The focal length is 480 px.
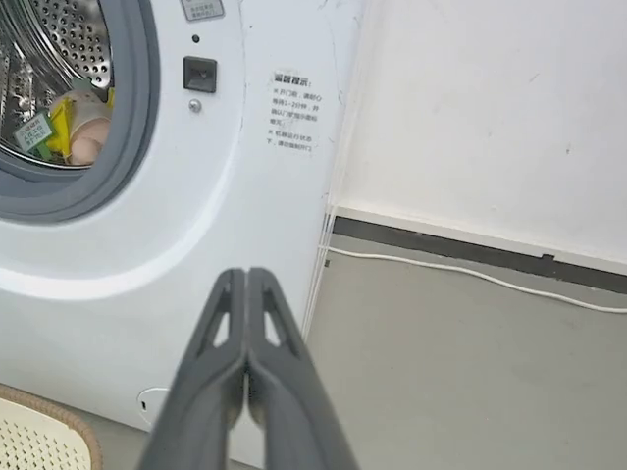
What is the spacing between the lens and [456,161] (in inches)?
34.37

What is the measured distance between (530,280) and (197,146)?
0.785 meters

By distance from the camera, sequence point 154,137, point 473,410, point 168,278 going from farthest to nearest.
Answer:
point 473,410 → point 168,278 → point 154,137

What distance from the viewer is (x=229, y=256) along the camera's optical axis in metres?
0.372

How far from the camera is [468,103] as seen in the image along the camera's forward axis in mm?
818

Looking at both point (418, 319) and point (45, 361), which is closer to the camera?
point (45, 361)

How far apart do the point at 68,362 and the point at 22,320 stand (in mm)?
72

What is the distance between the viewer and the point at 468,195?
0.904 m

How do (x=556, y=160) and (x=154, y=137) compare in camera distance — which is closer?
(x=154, y=137)

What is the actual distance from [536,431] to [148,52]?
2.281 feet

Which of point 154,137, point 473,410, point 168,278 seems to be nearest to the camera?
point 154,137

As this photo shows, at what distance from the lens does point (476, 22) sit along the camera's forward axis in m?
0.753

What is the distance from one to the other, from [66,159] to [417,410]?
0.586 meters

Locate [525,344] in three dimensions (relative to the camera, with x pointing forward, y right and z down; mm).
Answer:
(828, 339, 179)

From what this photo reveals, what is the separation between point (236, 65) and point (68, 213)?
0.704 ft

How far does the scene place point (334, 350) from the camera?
0.762 metres

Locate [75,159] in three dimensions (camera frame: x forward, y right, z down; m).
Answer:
(0.541, -0.287, -0.093)

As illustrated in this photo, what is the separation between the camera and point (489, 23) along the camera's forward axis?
0.751m

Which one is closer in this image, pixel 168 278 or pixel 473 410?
pixel 168 278

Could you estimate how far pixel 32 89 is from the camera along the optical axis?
0.542 m

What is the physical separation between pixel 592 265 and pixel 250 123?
824mm

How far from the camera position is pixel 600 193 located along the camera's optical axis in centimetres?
86.5

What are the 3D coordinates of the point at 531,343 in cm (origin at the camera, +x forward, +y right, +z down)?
(83.4, 35.0, 17.8)
